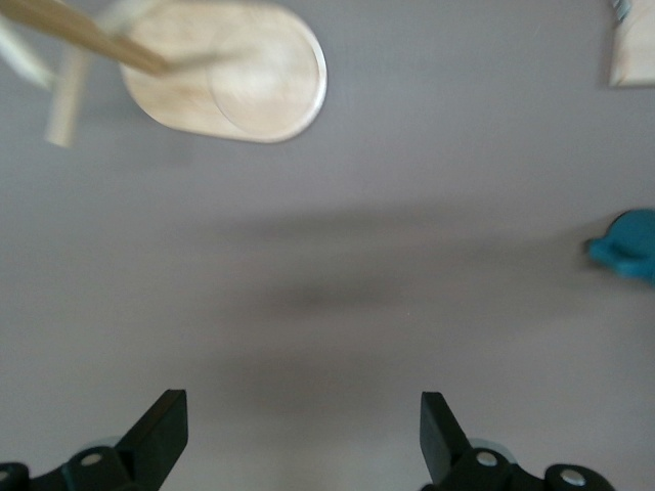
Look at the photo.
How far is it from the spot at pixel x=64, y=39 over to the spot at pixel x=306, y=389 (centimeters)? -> 45.1
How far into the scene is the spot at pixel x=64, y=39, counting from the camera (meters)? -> 0.280
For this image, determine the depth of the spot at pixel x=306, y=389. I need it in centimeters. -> 53.4
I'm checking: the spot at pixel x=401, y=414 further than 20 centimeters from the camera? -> Yes
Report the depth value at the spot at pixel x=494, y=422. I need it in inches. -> 21.5
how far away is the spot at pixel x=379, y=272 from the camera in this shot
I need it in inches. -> 19.3
